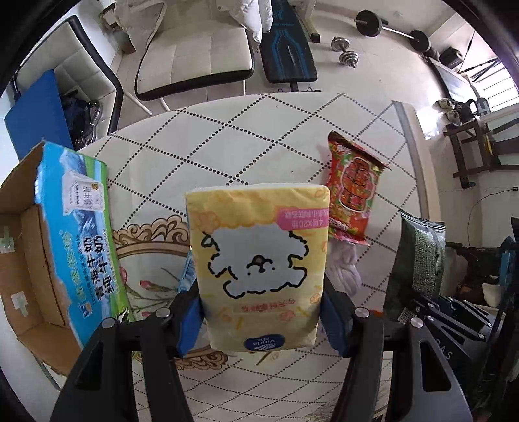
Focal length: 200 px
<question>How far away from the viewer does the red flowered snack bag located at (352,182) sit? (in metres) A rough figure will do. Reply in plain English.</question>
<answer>Measured from the camera, the red flowered snack bag located at (352,182) is 0.19 m away.</answer>
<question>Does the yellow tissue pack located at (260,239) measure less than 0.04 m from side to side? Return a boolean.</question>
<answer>false</answer>
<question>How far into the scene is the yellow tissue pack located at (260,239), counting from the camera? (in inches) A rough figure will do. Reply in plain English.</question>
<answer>The range from the camera to the yellow tissue pack located at (260,239) is 3 in.</answer>
